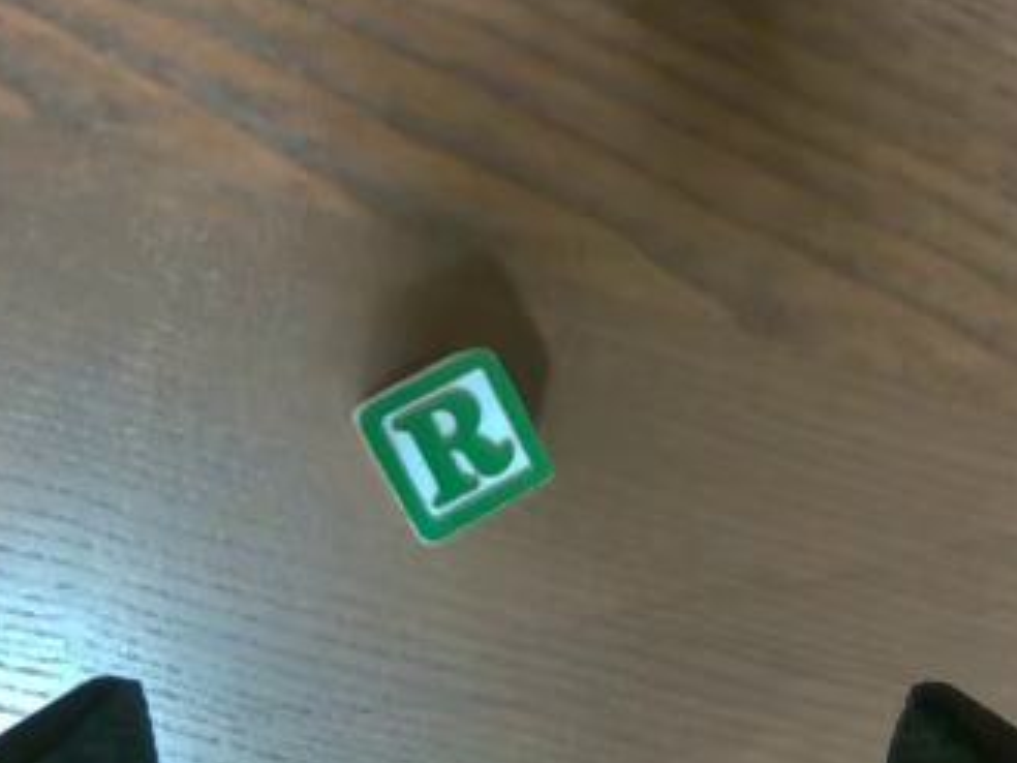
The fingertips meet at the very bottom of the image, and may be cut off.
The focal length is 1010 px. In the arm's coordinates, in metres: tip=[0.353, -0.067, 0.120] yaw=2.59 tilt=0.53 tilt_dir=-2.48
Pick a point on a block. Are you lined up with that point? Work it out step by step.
Block: pixel (448, 426)
Spot straight below the gripper: (389, 552)
Offset right in the image ≈ 0.009 m
Offset up in the image ≈ 0.028 m
Image right, in the arm's axes = (cos(yaw), sin(yaw)) = (cos(2.59), sin(2.59)) = (-0.852, 0.524)
Image up, in the arm's axes = (-sin(yaw), cos(yaw)) = (-0.524, -0.852)
Move = offset right * image right + offset up * image up = 0.009 * (-0.852, 0.524) + 0.028 * (-0.524, -0.852) = (-0.022, -0.019) m
New position = tip + move = (0.353, -0.067) + (-0.022, -0.019) = (0.331, -0.086) m
Length of the move = sqrt((-0.022)^2 + (-0.019)^2) = 0.029 m
Lined up (within 0.02 m)? 0.029 >= 0.02, so no
